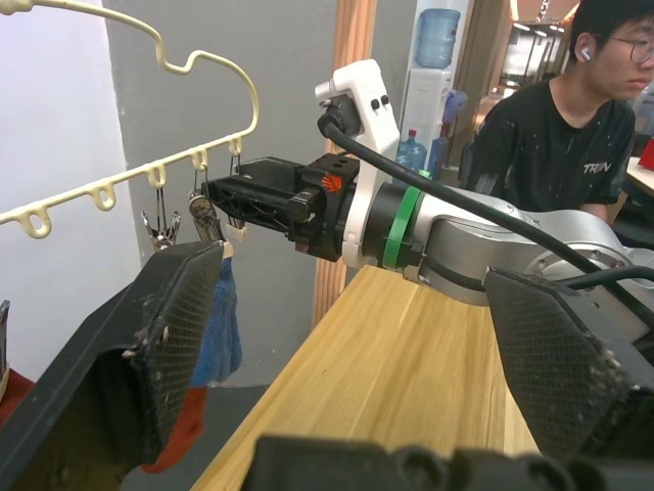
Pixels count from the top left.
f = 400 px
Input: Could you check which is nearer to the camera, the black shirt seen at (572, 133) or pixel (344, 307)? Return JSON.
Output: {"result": "pixel (344, 307)"}
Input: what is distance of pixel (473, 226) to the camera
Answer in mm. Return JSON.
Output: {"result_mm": 223}
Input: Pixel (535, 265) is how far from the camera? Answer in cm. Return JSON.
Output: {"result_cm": 21.6}
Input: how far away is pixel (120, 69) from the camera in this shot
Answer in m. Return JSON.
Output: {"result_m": 0.826}
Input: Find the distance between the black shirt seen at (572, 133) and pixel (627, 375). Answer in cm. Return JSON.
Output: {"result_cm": 107.2}
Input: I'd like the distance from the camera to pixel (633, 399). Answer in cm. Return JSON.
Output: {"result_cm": 6.0}
